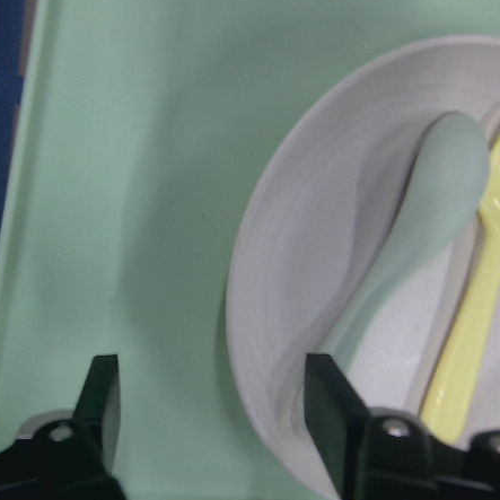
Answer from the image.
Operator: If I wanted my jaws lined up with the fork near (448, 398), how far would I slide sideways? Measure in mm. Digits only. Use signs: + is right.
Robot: 113
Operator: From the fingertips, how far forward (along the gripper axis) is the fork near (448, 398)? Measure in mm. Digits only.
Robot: 80
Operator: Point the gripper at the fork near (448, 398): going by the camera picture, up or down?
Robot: down
